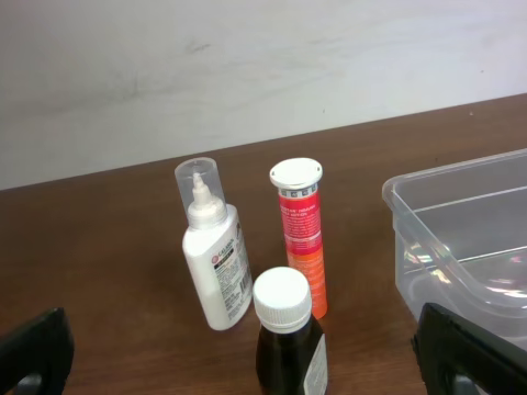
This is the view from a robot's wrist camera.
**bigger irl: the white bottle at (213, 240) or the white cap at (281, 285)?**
the white bottle

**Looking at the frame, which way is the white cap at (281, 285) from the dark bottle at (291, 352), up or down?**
up

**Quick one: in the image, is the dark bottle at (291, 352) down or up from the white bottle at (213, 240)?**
down

